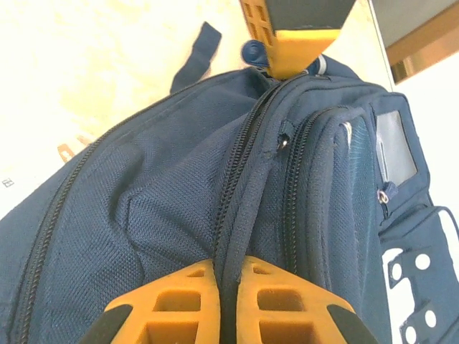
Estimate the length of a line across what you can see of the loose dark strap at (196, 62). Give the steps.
Actual size ≈ 2.3 cm
Opposite edges: (188, 58), (208, 69)
Size in the image = √((208 - 188)² + (69 - 58)²) = 23 px
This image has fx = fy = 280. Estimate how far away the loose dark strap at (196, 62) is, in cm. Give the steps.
Depth = focal length × actual size / size in the image = 280 × 2.3 / 23 = 28.0 cm
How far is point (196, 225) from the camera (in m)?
0.113
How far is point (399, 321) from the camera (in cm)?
24.6
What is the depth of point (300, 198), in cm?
11.1
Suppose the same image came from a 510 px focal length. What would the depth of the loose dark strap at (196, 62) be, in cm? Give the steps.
Depth = focal length × actual size / size in the image = 510 × 2.3 / 23 = 51.0 cm
